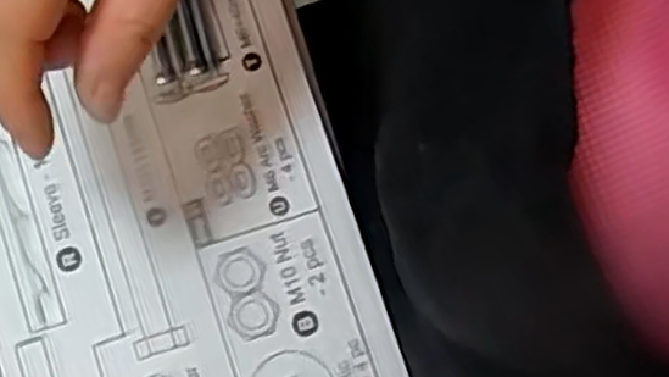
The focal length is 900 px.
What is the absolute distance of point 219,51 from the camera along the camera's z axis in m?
0.337

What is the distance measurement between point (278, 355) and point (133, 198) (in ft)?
0.254

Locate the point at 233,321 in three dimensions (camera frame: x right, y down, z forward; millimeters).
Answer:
(-36, 47, 316)

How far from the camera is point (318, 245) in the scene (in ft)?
1.065

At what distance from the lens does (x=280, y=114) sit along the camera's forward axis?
13.17 inches

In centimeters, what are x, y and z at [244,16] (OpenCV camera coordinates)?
(-3.4, -6.3, 34.0)

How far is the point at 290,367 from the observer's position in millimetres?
314

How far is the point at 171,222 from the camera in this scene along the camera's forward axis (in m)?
0.322

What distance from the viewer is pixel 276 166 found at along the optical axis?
33.0cm

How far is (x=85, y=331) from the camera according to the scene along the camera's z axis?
0.311m

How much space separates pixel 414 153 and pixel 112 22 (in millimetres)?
88

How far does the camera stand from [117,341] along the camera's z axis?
31.1 centimetres

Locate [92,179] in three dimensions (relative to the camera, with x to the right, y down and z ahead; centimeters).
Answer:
(-8.8, -0.4, 32.2)

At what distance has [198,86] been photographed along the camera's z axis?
333 mm
